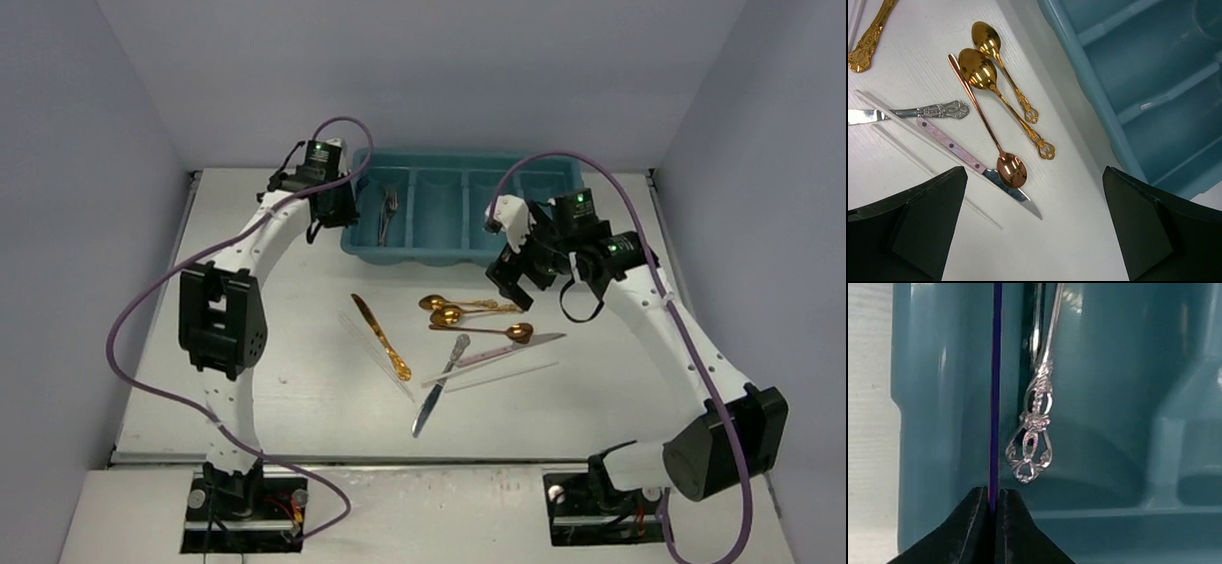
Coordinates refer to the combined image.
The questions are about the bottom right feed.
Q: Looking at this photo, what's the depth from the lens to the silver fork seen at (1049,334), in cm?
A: About 24.3 centimeters.
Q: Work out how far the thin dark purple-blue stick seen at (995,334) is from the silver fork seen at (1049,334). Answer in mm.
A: About 29 millimeters.
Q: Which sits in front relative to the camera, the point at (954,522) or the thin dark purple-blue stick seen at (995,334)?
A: The point at (954,522).
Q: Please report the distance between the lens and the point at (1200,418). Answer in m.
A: About 0.291 meters.
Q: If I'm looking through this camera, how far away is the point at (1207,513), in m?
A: About 0.247 meters.
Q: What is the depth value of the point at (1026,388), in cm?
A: About 24.7 centimeters.
